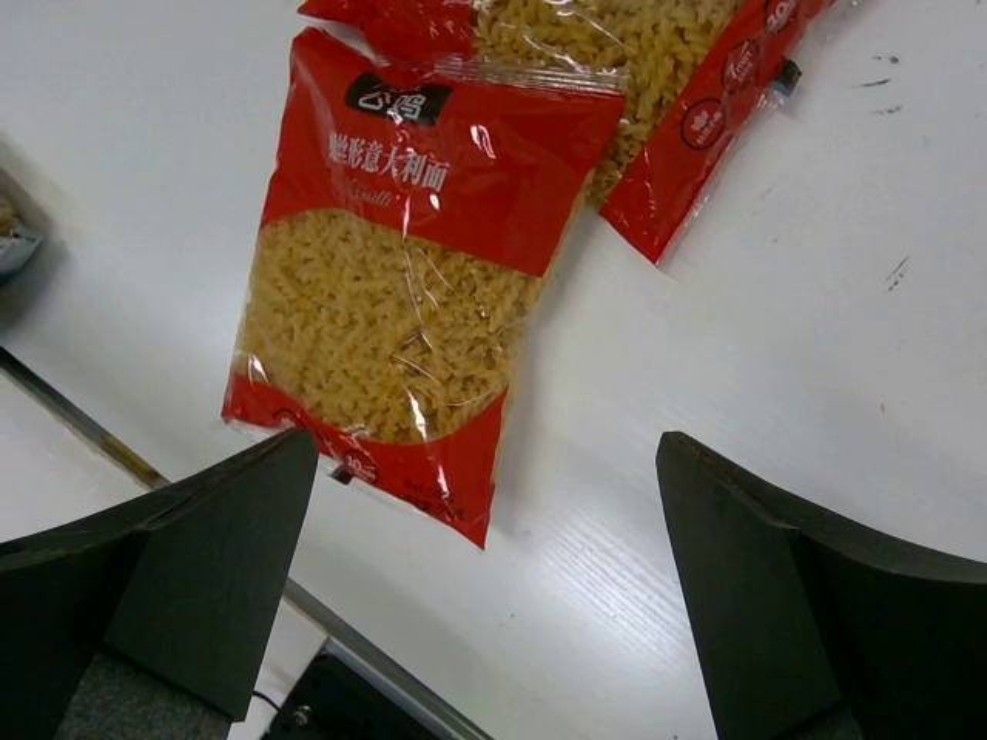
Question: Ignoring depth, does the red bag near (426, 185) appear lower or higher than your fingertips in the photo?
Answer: Higher

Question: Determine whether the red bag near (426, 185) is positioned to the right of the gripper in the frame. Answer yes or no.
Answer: No

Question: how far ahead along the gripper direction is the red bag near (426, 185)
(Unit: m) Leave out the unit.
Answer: 0.150

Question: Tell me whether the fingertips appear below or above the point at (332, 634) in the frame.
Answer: Above

